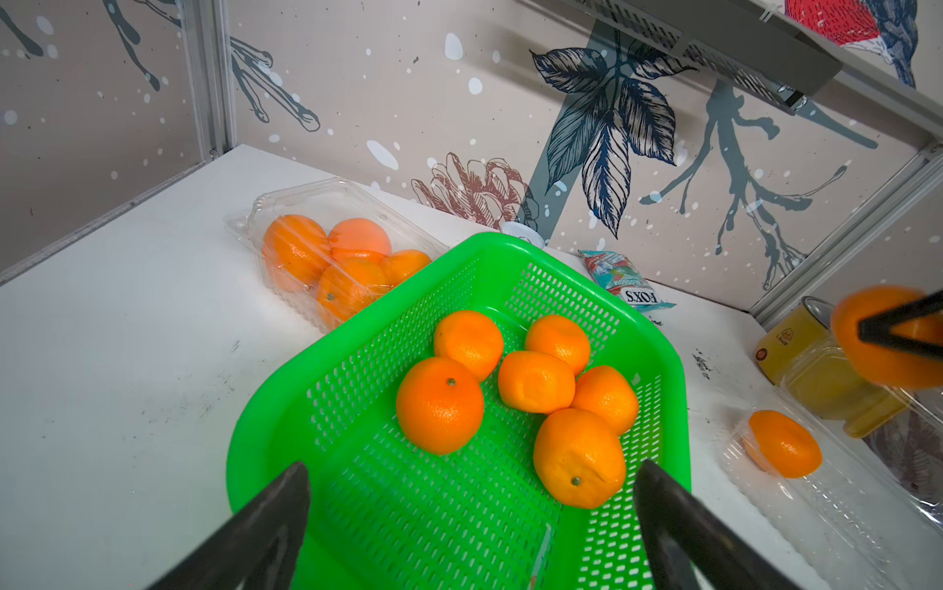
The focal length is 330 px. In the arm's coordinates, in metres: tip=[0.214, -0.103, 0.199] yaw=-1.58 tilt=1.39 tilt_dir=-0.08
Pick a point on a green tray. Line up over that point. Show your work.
Green tray: at (417, 519)
Where the gripper would land: below the image
Gap right in the image: about 0.026 m
Gap up in the image: about 0.055 m
Image right, in the arm's axes = (cos(yaw), sin(yaw)) = (cos(-1.58), sin(-1.58)) = (-0.009, -1.000)
Image up, in the arm's axes = (-sin(yaw), cos(yaw)) = (1.000, -0.009)
Move = gap right * image right + gap up * image up = 0.026 * (-0.009, -1.000) + 0.055 * (1.000, -0.009) = (0.055, -0.026) m
Goal = tip + move = (0.214, -0.103) + (0.055, -0.026) = (0.269, -0.129) m
Length of the move = sqrt(0.055^2 + (-0.026)^2) = 0.061 m
Lined up already (within 0.02 m)? 0.061 >= 0.02, so no
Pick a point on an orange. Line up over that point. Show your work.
Orange: at (440, 400)
Where the gripper would land: below the image
Gap right in the image: about 0.023 m
Gap up in the image: about 0.113 m
Image right, in the arm's axes = (cos(yaw), sin(yaw)) = (cos(-1.58), sin(-1.58)) = (-0.009, -1.000)
Image up, in the arm's axes = (-sin(yaw), cos(yaw)) = (1.000, -0.009)
Move = gap right * image right + gap up * image up = 0.023 * (-0.009, -1.000) + 0.113 * (1.000, -0.009) = (0.113, -0.024) m
Goal = tip + move = (0.214, -0.103) + (0.113, -0.024) = (0.327, -0.127) m
Length of the move = sqrt(0.113^2 + (-0.024)^2) = 0.116 m
Lined up already (within 0.02 m)? 0.116 >= 0.02, so no
